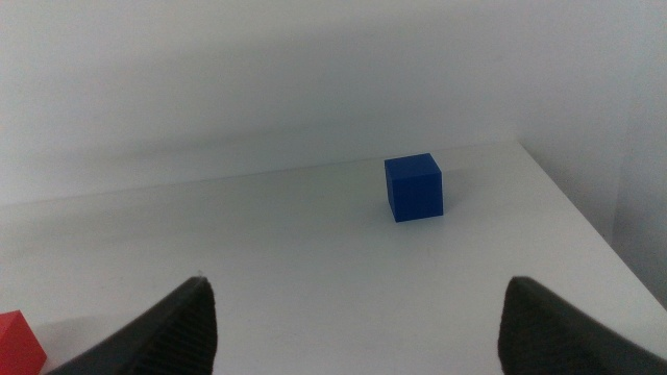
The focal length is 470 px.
Question: Which side should I shove the red cube at (22, 352) from, left or right, so it slides out of the frame across the closer side edge?
Answer: Right

Question: Which side of the red cube at (22, 352) needs a block so the blue cube at (413, 173) can't slide sideways into it, left or right, from the camera's view?
Answer: Right

Question: In a left-right flipped copy of this image, is the blue cube at (413, 173) to the left or right of the gripper?
Answer: Left

